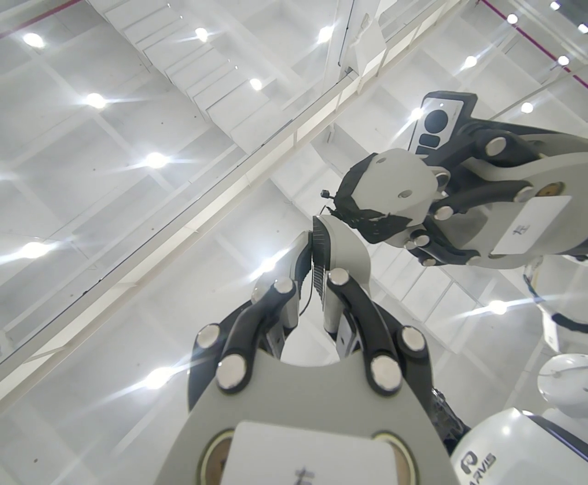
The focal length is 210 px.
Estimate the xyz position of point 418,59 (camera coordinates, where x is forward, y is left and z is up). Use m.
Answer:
(3.892, -2.020, 3.162)

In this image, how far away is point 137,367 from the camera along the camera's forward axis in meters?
2.59

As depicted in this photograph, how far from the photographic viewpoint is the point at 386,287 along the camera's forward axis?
303.6cm

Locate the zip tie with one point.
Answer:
(326, 195)

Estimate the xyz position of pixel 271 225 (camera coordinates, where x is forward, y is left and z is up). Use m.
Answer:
(3.212, 0.633, 0.019)

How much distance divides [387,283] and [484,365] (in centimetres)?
186.4

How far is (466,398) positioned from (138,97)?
6368 mm

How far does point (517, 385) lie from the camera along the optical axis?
2.92m

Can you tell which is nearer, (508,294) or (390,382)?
(390,382)

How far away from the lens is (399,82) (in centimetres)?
381.3

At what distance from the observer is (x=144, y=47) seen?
2.80 meters

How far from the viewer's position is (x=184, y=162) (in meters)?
2.97

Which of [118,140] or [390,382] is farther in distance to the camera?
[118,140]

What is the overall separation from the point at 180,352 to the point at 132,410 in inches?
32.38

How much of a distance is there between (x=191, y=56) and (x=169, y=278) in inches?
124.44

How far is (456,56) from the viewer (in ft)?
12.91

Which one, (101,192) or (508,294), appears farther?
(508,294)

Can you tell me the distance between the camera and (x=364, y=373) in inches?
2.59
